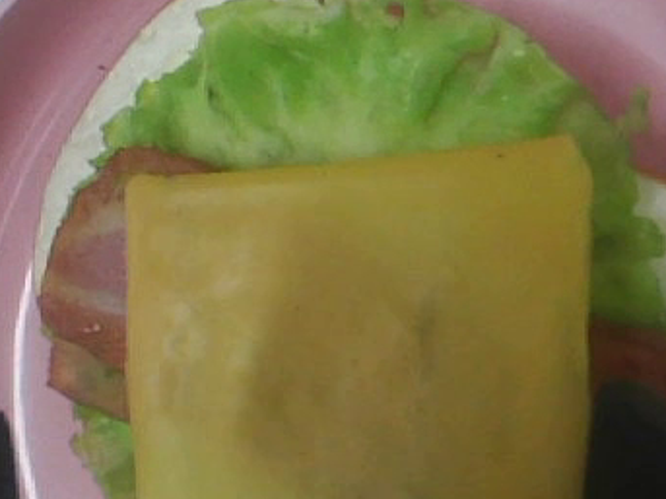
Prompt: Depth to point (x=305, y=119), please.
Response: Depth: 17.5 centimetres.

Prompt: Who's farther from the camera here, point (x=482, y=395) or point (x=220, y=167)?
Response: Point (x=220, y=167) is the more distant one.

Prompt: Please tell me the depth of point (x=115, y=348) as seen from the camera.
Response: About 18.2 centimetres.

Prompt: Depth to point (x=226, y=480), please.
Response: The depth is 14.0 centimetres.

Prompt: Distance of point (x=655, y=47) from the lens?
Response: It's about 17.6 centimetres away.

Prompt: Please report the distance between the lens and point (x=307, y=319).
Response: It's 13.4 centimetres away.

Prompt: Let me check the distance from point (x=226, y=480) to point (x=655, y=47).
Response: About 10.7 centimetres, straight-line.

